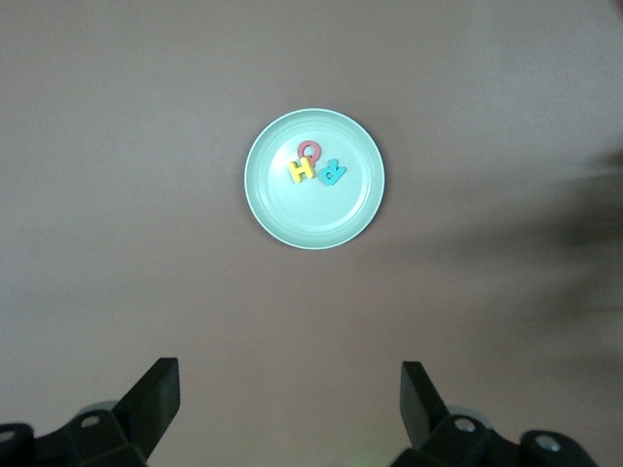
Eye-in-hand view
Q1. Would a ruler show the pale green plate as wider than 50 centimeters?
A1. No.

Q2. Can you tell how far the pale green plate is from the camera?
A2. 56.8 centimeters.

